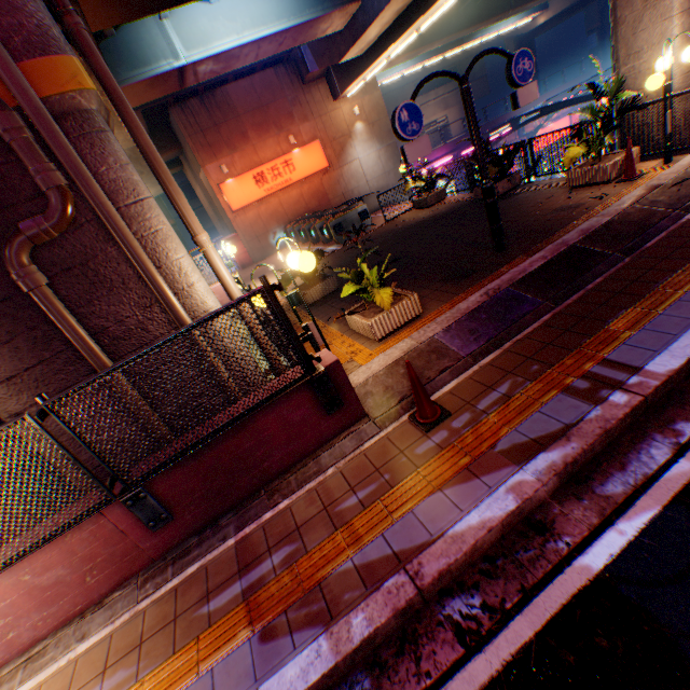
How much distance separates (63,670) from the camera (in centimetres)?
336

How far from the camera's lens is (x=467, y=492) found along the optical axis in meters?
3.21

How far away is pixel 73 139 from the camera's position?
390cm

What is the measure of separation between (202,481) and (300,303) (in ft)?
8.62

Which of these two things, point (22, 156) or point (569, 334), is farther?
point (569, 334)

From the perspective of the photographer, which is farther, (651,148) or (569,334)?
(651,148)

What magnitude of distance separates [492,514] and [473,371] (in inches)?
81.2

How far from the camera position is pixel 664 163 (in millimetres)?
7543

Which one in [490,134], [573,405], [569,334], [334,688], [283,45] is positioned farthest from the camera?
[490,134]

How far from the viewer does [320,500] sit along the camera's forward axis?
3.83m

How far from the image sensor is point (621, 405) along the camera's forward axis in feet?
10.9

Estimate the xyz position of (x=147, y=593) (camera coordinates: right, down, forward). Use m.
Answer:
(-2.12, 2.67, 3.70)

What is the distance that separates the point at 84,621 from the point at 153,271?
394 cm

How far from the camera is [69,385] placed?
14.8 feet

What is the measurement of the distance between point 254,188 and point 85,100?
17.7 metres

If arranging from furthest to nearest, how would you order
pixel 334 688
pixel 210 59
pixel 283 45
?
pixel 283 45
pixel 210 59
pixel 334 688

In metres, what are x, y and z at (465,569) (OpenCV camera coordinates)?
(0.99, 1.85, 2.84)

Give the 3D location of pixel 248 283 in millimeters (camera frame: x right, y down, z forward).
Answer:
(-4672, -3001, 16703)

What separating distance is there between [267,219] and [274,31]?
9695 millimetres

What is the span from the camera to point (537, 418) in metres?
3.58

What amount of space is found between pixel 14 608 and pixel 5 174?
4.57 meters

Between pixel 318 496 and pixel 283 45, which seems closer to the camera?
pixel 318 496

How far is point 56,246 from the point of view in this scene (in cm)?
408
